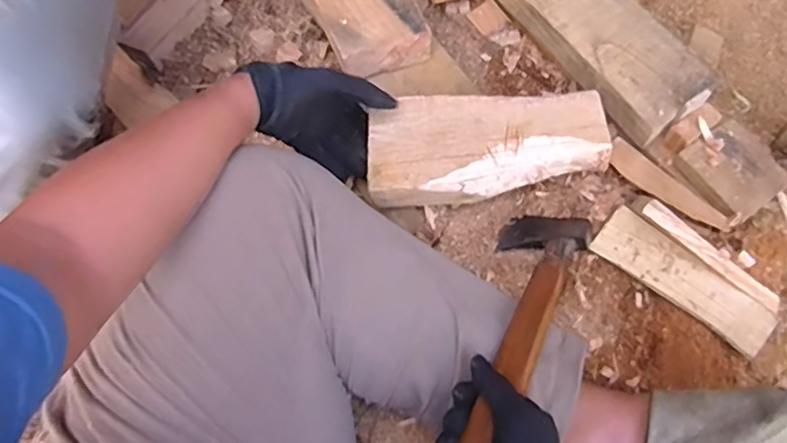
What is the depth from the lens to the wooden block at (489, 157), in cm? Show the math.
Opposite edges: (368, 153), (612, 147)
Actual size parallel to the image plane ≈ 29.5 cm
Apparent size = √((612 − 368)² + (153 − 147)²) = 244 px
Focal length ≈ 560 px
Depth = focal length × actual size / apparent size = 560 × 29.5 / 244 = 67.7 cm
